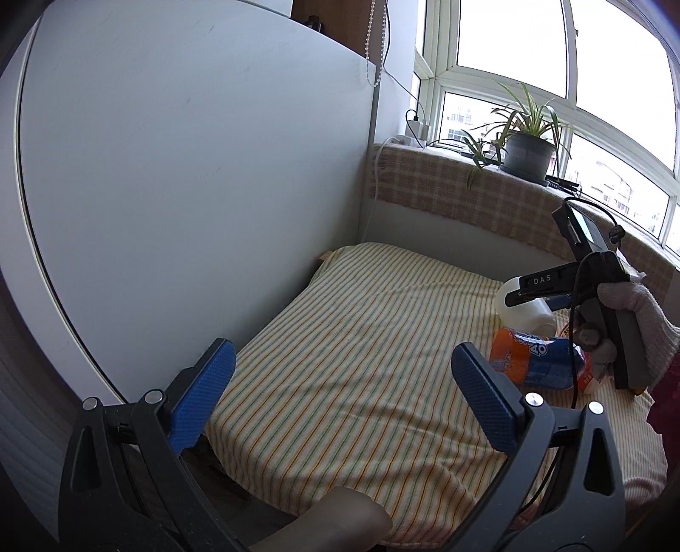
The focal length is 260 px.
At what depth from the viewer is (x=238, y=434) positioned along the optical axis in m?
0.18

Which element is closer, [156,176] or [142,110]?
[142,110]

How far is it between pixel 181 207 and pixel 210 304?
5.05 inches

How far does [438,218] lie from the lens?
0.55 m

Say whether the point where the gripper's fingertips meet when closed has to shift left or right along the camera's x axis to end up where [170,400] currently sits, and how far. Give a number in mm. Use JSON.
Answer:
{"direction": "left", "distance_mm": 54}

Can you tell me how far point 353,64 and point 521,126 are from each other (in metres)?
0.42

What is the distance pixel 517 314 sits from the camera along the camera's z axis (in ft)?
0.92

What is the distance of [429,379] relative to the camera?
248 millimetres

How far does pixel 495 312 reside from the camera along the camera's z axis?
35.5 centimetres

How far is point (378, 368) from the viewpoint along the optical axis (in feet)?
0.84

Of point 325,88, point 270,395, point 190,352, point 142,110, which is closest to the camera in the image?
point 142,110

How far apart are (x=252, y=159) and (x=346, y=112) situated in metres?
0.25

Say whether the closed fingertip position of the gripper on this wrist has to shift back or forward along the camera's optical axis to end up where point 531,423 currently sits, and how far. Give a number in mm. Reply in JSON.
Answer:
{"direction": "back", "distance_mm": 81}

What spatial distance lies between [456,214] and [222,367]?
0.55m

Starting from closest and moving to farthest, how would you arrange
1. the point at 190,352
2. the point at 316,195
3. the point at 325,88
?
1. the point at 190,352
2. the point at 325,88
3. the point at 316,195

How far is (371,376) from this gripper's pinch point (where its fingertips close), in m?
0.14

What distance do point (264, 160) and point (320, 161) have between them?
0.14 m

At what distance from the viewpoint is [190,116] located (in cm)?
18.4

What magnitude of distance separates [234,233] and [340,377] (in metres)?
0.21

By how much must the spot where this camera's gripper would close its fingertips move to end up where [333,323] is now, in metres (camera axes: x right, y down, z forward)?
(-0.009, 0.032, 0.183)

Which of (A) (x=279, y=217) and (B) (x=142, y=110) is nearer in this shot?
(B) (x=142, y=110)

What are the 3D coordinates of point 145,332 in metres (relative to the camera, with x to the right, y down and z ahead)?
(-0.201, 0.066, 0.209)

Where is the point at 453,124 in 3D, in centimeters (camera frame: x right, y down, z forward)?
(54.7, -70.2, 104.9)

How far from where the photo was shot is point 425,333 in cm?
30.8

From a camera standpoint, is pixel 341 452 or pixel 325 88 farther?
pixel 325 88

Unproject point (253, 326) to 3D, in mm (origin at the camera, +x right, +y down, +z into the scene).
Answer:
(-136, 90, 387)

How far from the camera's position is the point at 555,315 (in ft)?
1.16
